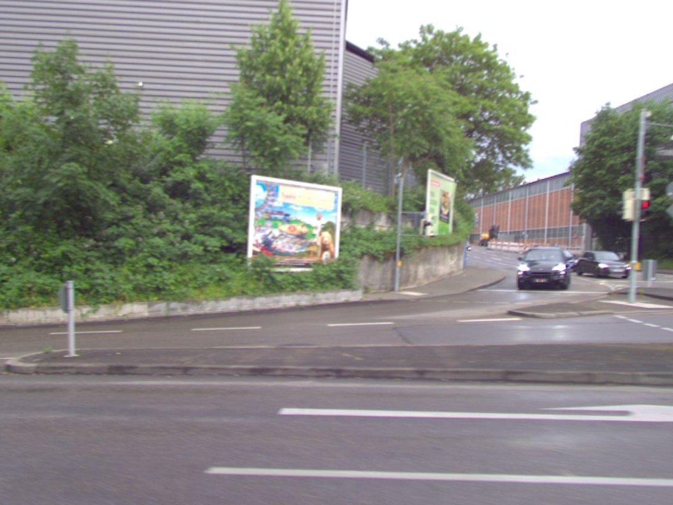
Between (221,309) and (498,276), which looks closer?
(221,309)

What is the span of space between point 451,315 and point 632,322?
436 cm

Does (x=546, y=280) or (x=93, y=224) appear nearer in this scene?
(x=93, y=224)

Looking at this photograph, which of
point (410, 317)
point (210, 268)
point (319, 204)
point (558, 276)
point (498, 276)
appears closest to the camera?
point (410, 317)

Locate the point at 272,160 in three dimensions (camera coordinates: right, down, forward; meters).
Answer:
(-2.18, -3.04, 20.86)

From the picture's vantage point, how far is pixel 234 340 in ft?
39.3

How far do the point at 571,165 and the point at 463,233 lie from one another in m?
33.0

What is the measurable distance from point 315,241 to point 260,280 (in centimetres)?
289

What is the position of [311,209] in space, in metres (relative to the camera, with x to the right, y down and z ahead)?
(-0.83, -1.37, 20.16)

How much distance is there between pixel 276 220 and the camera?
1909cm

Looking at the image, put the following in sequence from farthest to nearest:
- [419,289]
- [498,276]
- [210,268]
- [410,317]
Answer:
1. [498,276]
2. [419,289]
3. [210,268]
4. [410,317]

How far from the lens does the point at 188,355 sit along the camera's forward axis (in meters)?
9.08

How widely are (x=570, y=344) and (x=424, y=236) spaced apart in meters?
16.6

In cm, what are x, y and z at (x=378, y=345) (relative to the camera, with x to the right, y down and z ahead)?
(74, 162, 1085)

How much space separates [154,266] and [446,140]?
1430cm

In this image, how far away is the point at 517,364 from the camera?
7.88m

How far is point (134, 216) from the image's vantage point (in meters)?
18.2

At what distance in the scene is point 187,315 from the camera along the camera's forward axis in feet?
54.1

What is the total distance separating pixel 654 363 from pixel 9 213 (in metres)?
16.5

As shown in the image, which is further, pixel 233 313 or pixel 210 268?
pixel 210 268

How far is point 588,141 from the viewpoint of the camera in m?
59.6

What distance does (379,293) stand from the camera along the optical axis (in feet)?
76.5

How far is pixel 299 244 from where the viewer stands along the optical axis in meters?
19.8
